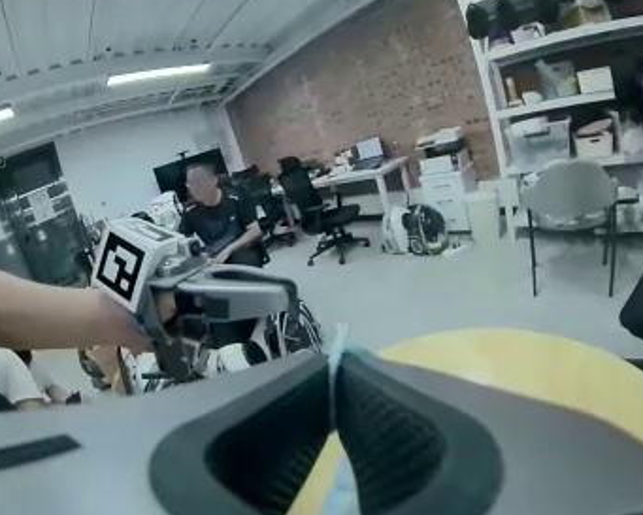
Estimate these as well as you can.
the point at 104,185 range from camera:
12.0 feet.
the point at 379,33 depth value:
8.0 feet.
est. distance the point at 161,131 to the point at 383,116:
12.0 feet.
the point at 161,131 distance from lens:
13.4 feet.
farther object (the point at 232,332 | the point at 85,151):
The point at 85,151.
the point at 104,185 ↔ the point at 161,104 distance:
5.1 feet.
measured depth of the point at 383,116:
9.6 feet.
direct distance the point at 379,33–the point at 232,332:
10.9 feet.
